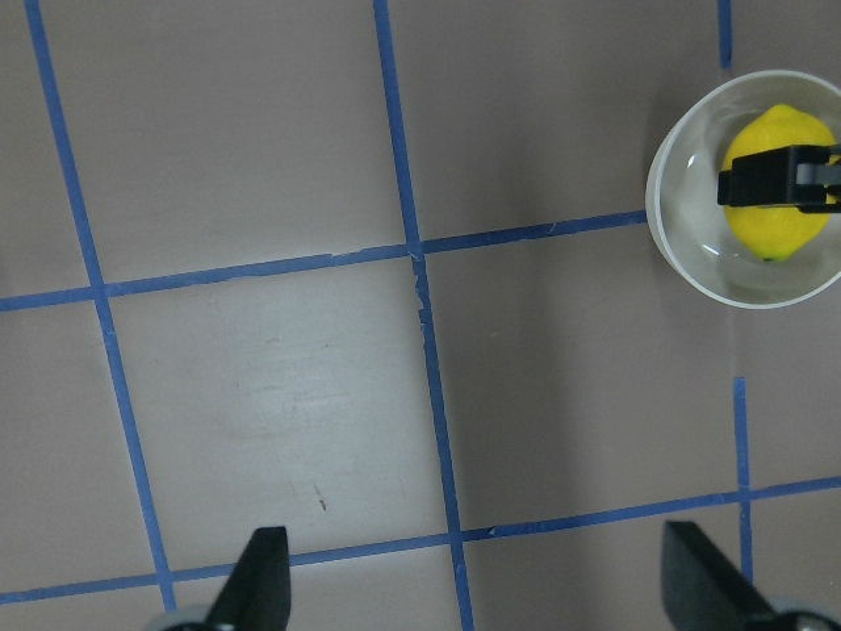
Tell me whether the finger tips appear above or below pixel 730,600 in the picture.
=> Above
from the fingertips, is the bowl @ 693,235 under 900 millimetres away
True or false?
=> True
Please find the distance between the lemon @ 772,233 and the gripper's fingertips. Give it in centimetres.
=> 34.8 centimetres
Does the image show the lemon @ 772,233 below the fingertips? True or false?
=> False
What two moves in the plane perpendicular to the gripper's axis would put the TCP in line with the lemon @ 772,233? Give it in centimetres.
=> 21.7 centimetres right, 8.5 centimetres up
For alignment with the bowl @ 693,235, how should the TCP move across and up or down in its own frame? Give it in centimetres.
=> 18.9 centimetres right, 8.5 centimetres up
